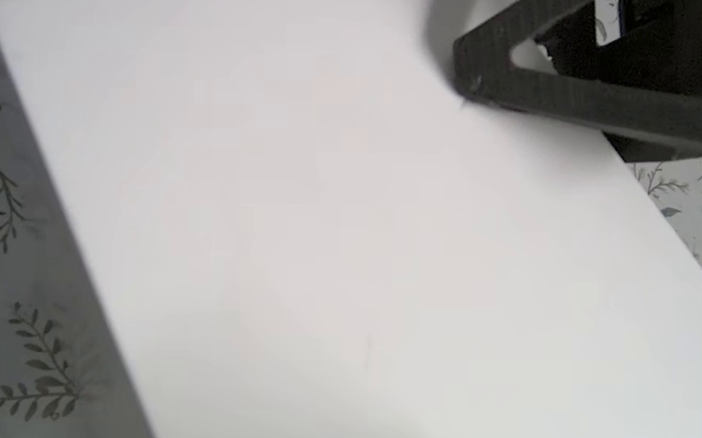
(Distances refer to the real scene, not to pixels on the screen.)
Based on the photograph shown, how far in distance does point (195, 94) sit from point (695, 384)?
136 mm

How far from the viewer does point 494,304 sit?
0.409 ft

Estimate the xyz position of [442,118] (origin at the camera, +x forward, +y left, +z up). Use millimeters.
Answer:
(146, -24, 25)

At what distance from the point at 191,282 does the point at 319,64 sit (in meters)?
0.065

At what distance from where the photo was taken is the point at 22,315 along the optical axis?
0.210 m

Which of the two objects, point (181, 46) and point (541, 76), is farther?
point (541, 76)

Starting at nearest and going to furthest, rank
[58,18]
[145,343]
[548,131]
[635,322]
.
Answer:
[145,343]
[58,18]
[635,322]
[548,131]

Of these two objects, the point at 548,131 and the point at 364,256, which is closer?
the point at 364,256

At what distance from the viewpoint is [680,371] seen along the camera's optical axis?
0.456 ft

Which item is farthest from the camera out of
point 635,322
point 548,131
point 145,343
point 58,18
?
point 548,131

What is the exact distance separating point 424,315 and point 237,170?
48 millimetres

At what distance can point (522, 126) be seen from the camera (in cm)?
16.1

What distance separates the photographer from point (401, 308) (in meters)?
0.113

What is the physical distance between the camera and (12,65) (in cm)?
10.1

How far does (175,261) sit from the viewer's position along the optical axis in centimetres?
9.5

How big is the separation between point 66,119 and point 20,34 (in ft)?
0.071

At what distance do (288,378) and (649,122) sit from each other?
0.111 meters

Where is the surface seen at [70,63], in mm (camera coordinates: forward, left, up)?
(106, 57, 29)

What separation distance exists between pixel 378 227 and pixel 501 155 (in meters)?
0.049

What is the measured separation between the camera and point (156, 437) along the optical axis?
0.267 ft

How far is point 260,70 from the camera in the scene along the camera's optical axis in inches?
4.97

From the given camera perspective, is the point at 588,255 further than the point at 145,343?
Yes

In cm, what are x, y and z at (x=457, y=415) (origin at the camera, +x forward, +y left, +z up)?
(10.6, -2.0, -3.6)
